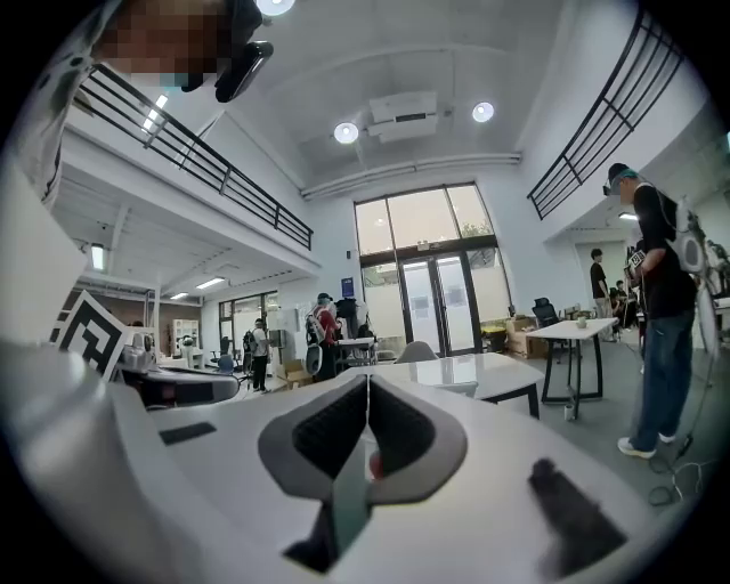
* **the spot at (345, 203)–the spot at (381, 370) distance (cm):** 469.2
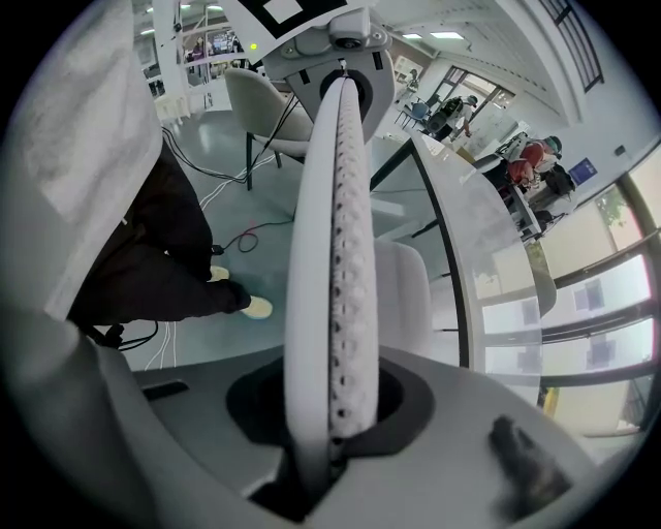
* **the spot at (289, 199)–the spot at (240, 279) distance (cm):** 64.8
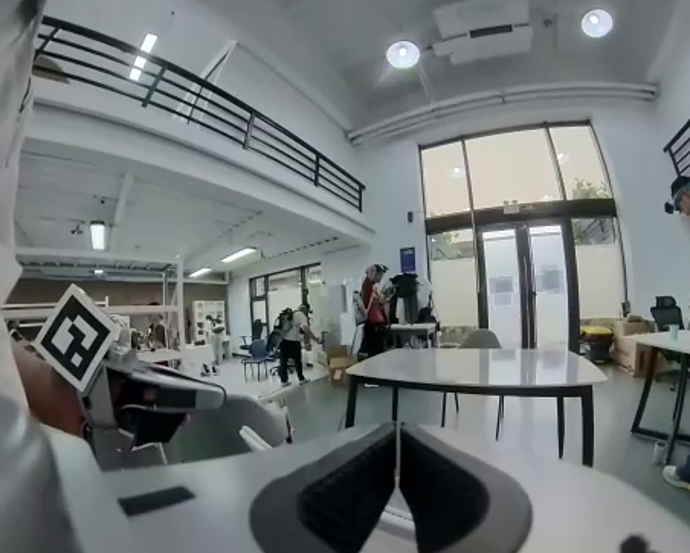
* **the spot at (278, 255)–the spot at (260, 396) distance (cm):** 379.6
